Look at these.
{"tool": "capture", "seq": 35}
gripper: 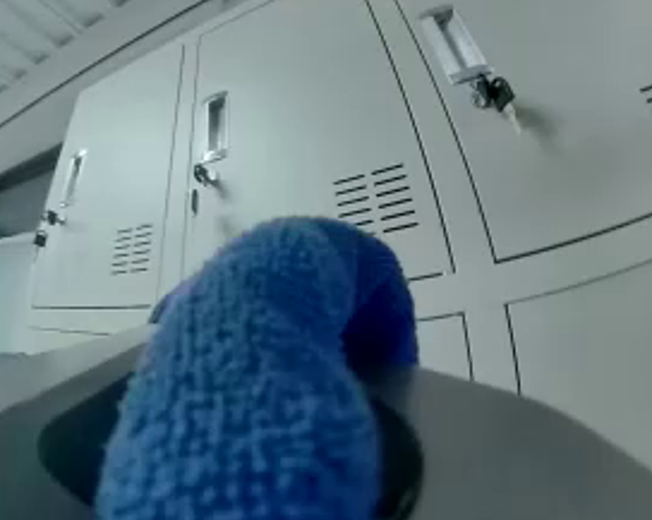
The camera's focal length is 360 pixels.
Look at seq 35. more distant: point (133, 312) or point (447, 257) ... Point (133, 312)
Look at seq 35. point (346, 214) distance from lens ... 336 mm
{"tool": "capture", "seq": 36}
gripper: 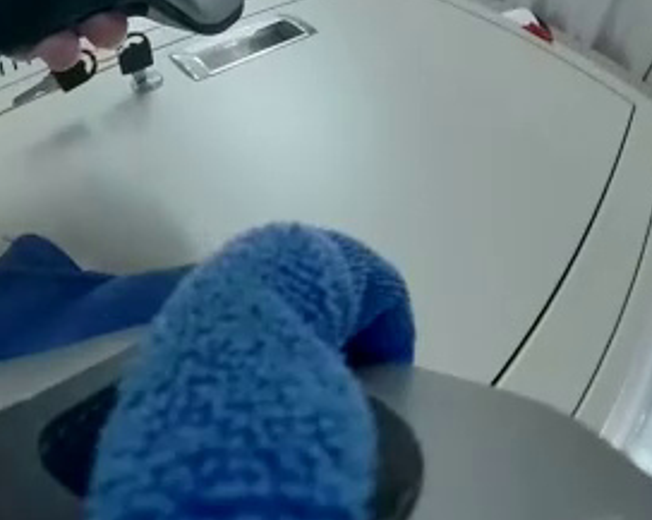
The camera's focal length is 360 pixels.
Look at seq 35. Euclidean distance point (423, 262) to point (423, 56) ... 207 mm
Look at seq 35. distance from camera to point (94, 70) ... 1345 mm
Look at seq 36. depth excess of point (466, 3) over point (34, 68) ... 118 mm
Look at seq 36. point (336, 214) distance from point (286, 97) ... 82 mm
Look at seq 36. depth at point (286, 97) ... 190 mm
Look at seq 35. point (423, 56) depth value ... 343 mm
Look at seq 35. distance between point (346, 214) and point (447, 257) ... 93 mm
